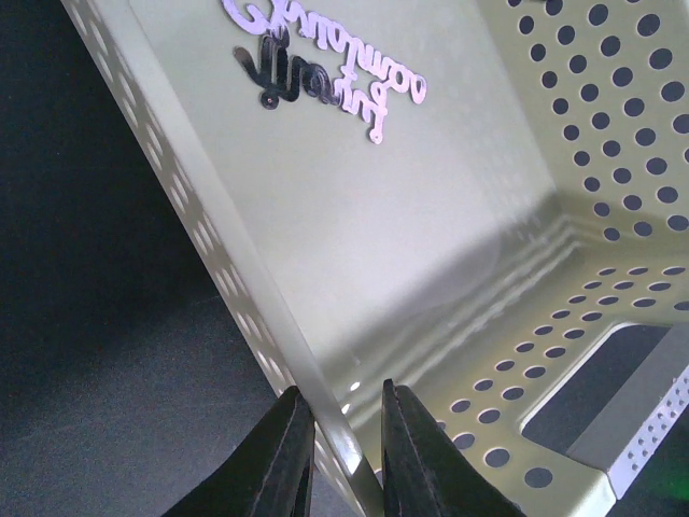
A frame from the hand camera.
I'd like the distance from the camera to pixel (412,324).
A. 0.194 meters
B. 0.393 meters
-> A. 0.194 meters
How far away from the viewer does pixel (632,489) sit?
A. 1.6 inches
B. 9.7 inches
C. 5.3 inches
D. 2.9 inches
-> B. 9.7 inches
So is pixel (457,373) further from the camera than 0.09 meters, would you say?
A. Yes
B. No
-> A. Yes
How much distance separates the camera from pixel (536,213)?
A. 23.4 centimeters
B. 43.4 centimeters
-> A. 23.4 centimeters
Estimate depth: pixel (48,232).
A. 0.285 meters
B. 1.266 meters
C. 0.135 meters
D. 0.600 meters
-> C. 0.135 meters
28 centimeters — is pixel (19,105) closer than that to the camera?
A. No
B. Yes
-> B. Yes
